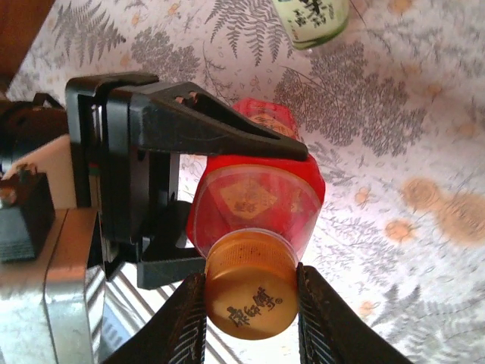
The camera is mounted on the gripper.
If the photo is revealed on screen with an upward wipe, which of the red bottle at [256, 206] or the orange cap at [251, 299] shows up first?
[A] the red bottle [B] the orange cap
-> [B] the orange cap
If the true camera distance of the orange cap at [251, 299] were mistakenly recorded as the distance of the green bottle at [312, 22], would the recorded value for the green bottle at [312, 22] be too high or too low?
[A] too high [B] too low
-> [B] too low
Subtracting the camera distance of the green bottle at [312, 22] from that of the red bottle at [256, 206], is the result negative or positive?
[A] negative [B] positive
-> [A] negative
